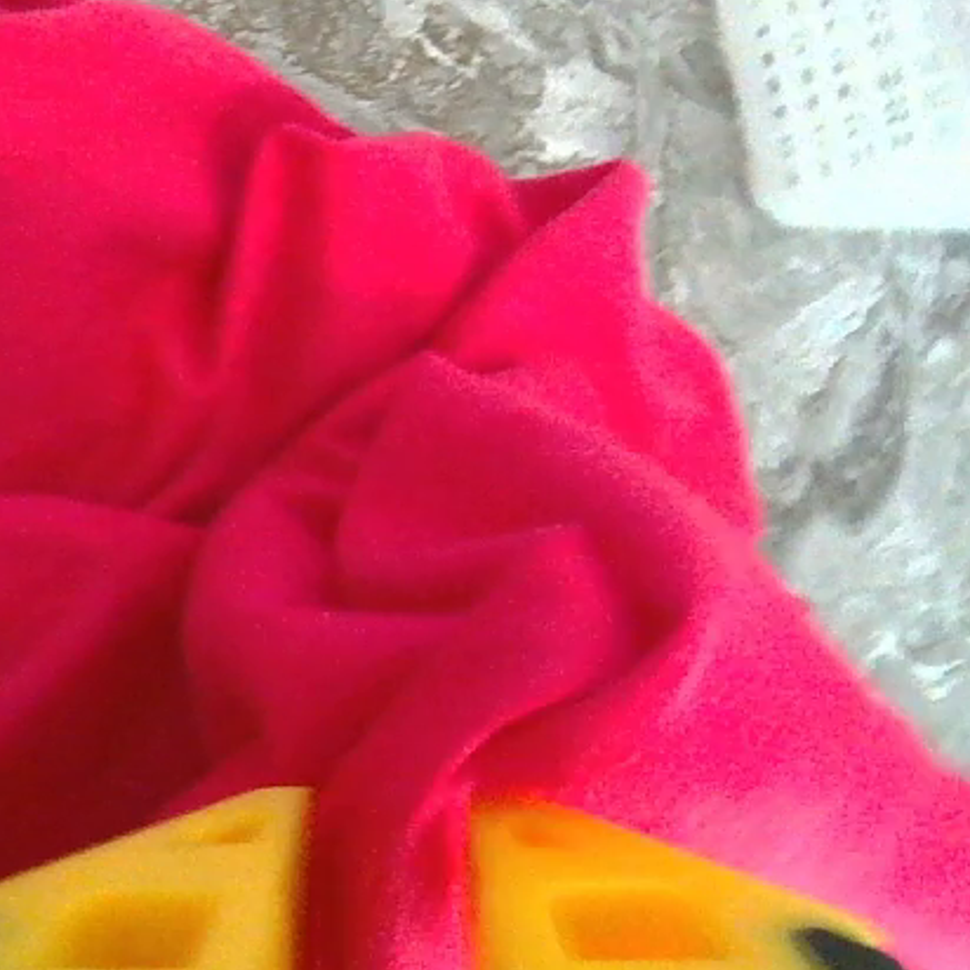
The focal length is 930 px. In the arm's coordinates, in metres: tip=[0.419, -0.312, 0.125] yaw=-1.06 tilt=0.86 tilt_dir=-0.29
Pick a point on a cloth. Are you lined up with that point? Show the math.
Cloth: at (118, 443)
Where the gripper would land if lowered vertically: (109, 752)
Offset right in the picture ≈ 0.001 m
Offset up in the picture ≈ 0.050 m
Picture right, in the arm's axes = (cos(yaw), sin(yaw)) = (cos(-1.06), sin(-1.06)) = (0.489, -0.872)
Picture up, in the arm's axes = (-sin(yaw), cos(yaw)) = (0.872, 0.489)
Move = offset right × picture right + offset up × picture up = 0.001 × (0.489, -0.872) + 0.050 × (0.872, 0.489) = (0.044, 0.024) m
New position = tip + move = (0.419, -0.312) + (0.044, 0.024) = (0.463, -0.288) m
Distance to move = √(0.044² + 0.024²) = 0.050 m
Lined up (within 0.02 m)? 0.050 ≥ 0.02, so no
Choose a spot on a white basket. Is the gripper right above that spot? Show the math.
White basket: at (919, 67)
Where the gripper would land if lowered vertically: (109, 752)
Offset right in the picture ≈ 0.232 m
Offset up in the picture ≈ 0.182 m
Picture right, in the arm's axes = (cos(yaw), sin(yaw)) = (cos(-1.06), sin(-1.06)) = (0.489, -0.872)
Picture up, in the arm's axes = (-sin(yaw), cos(yaw)) = (0.872, 0.489)
Move = offset right × picture right + offset up × picture up = 0.232 × (0.489, -0.872) + 0.182 × (0.872, 0.489) = (0.272, -0.113) m
New position = tip + move = (0.419, -0.312) + (0.272, -0.113) = (0.691, -0.425) m
Distance to move = √(0.272² + (-0.113)²) = 0.295 m
Lined up (within 0.02 m)? 0.295 ≥ 0.02, so no
